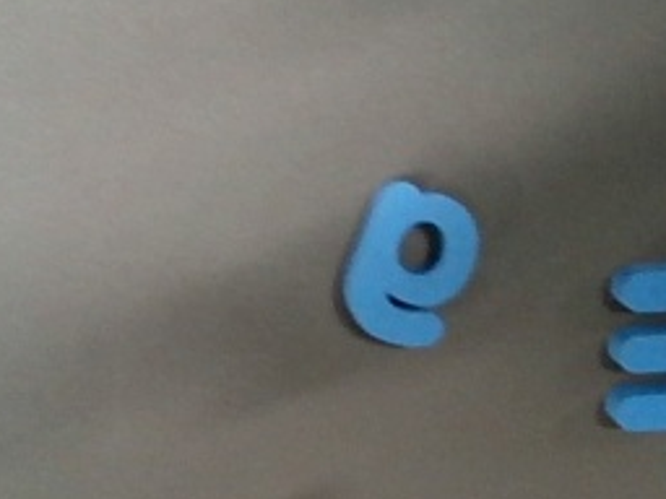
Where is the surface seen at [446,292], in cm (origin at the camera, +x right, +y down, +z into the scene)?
(2.3, 0.9, 21.4)

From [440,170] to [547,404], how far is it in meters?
0.059

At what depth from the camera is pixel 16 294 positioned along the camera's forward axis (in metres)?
0.210

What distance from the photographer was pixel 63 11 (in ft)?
0.652

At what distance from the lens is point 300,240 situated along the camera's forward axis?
21.5 centimetres

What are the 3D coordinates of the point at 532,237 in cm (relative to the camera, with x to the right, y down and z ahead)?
(4.3, -0.3, 22.2)

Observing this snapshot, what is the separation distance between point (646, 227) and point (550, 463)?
0.189ft

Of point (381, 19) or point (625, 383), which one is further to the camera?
point (625, 383)

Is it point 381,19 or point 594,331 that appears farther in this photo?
point 594,331

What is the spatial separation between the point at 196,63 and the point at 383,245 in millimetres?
54

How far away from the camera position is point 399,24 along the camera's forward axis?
8.19 inches

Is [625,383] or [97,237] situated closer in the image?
[97,237]

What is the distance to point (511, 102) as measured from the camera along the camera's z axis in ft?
0.704

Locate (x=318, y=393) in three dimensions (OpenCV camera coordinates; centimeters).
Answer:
(-0.3, 3.2, 22.3)

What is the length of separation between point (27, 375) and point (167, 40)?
7.8 cm

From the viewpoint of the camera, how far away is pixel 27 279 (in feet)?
0.687

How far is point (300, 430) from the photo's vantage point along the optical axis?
224 millimetres

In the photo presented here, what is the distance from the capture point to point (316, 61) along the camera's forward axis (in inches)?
8.17

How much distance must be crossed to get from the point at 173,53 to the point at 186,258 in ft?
0.141

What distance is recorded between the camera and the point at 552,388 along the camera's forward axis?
0.230 m

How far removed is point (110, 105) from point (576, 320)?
111 millimetres
